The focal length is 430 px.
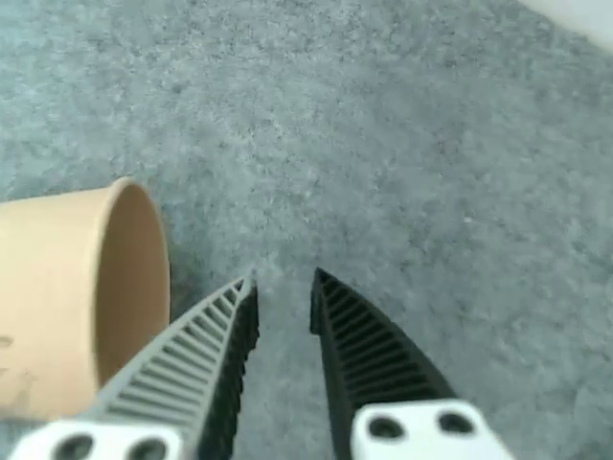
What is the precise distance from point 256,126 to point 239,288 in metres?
0.097

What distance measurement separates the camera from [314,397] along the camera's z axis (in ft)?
0.619

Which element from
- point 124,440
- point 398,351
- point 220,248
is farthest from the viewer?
point 220,248

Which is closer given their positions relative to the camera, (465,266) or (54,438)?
(54,438)

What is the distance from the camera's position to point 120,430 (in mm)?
73

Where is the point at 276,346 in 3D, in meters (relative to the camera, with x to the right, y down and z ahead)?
(-0.010, 0.051, 0.188)

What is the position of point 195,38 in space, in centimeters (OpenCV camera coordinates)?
(-4.8, -8.9, 20.5)

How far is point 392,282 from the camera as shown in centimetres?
19.9

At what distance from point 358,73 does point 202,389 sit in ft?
0.562

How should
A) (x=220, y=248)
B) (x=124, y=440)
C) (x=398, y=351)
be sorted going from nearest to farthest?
(x=124, y=440)
(x=398, y=351)
(x=220, y=248)

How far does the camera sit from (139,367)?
0.302ft

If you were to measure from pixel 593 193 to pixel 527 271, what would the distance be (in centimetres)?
5.4

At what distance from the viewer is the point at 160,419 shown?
0.264 ft

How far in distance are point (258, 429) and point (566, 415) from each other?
14.5cm

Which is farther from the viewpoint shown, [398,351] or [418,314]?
[418,314]

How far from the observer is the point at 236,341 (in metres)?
0.108

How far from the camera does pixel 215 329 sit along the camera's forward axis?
0.105 metres

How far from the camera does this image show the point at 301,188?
0.644 feet

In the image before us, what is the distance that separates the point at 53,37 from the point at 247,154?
102 mm

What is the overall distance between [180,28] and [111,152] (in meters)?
0.067

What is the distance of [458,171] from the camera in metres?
0.212

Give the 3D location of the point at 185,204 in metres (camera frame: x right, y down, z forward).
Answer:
(-0.050, -0.010, 0.190)

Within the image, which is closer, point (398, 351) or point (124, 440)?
point (124, 440)
